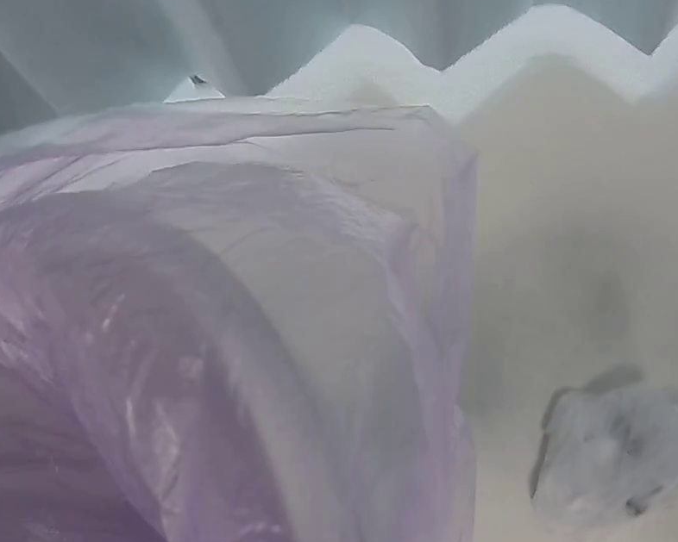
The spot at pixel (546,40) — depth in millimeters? 464 mm
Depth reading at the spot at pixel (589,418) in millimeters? 237 mm
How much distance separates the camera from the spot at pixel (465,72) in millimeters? 465 mm
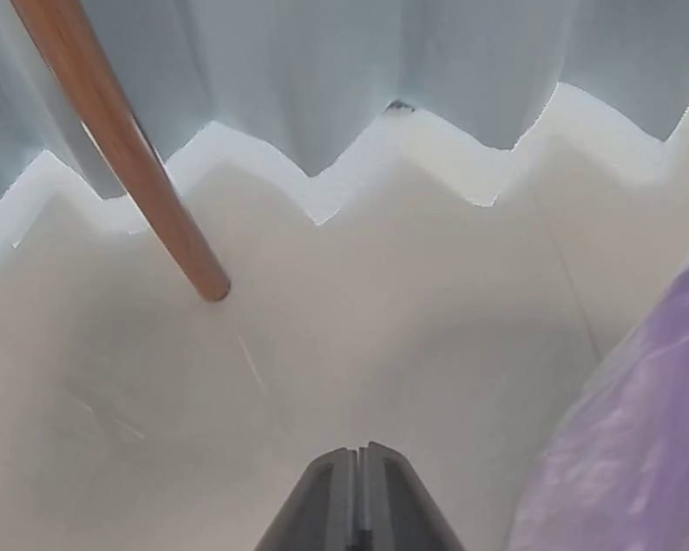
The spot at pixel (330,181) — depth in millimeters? 438 mm
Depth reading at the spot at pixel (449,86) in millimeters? 381 mm
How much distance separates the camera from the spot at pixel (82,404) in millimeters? 328 mm
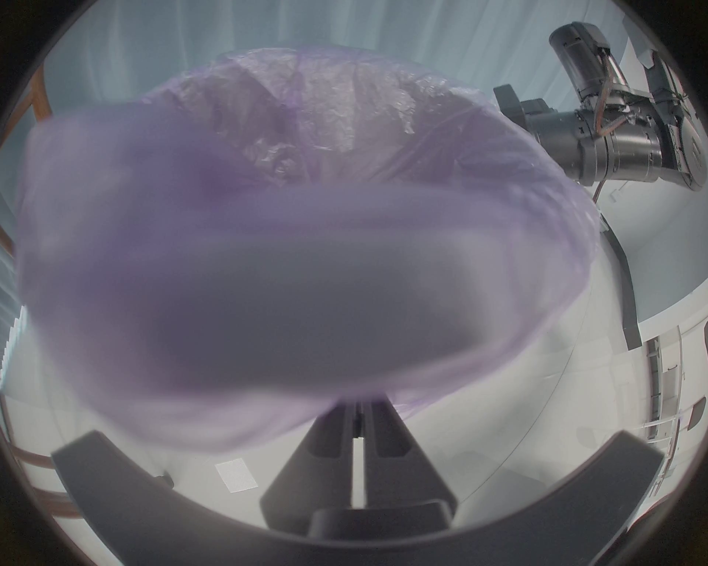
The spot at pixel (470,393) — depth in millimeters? 221 mm
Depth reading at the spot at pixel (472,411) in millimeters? 210 mm
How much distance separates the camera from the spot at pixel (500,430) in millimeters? 196 mm
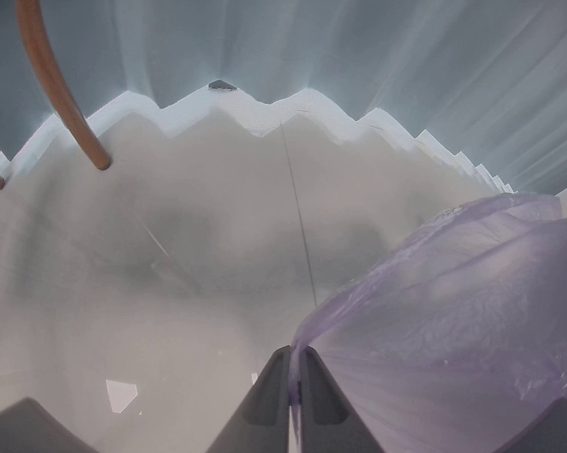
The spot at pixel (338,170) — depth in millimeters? 334 mm
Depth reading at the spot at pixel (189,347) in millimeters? 171 mm
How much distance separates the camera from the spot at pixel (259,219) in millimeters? 257 mm
